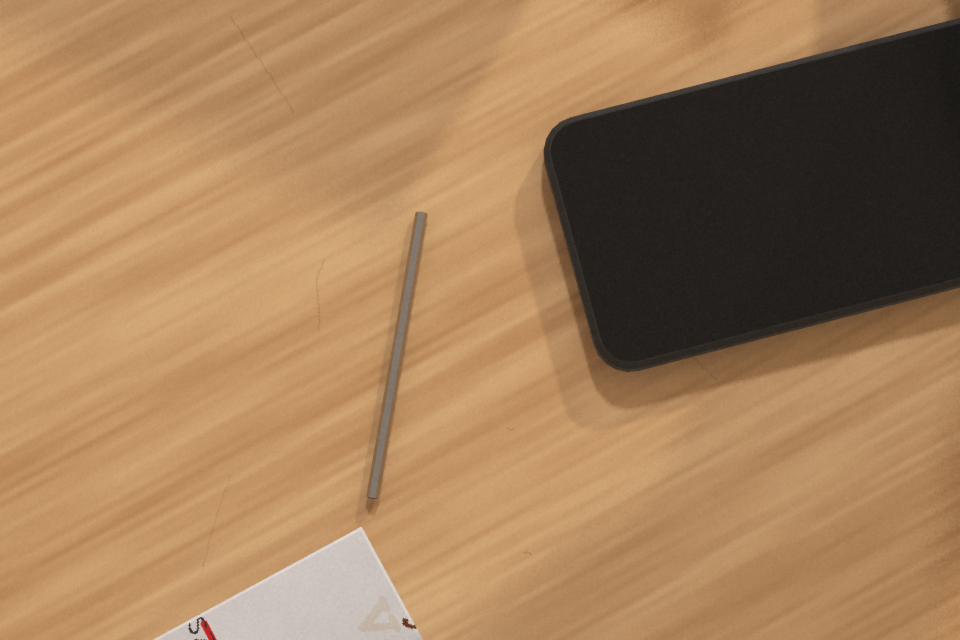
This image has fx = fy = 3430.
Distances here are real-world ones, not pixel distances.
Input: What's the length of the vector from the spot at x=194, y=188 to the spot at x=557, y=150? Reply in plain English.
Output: The vector from the spot at x=194, y=188 to the spot at x=557, y=150 has a length of 10.5 cm.
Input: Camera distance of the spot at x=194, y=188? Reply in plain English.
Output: In camera coordinates, the spot at x=194, y=188 has a depth of 98.4 cm.
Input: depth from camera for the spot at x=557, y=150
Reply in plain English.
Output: Along the camera's viewing axis, the spot at x=557, y=150 is 97.9 cm out.
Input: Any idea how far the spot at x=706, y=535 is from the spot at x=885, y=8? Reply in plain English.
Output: The vector from the spot at x=706, y=535 to the spot at x=885, y=8 has a length of 16.3 cm.
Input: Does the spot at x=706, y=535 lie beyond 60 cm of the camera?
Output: yes
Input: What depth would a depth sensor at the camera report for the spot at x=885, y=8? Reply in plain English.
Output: Judging by eye, the spot at x=885, y=8 is 99.5 cm from the camera.
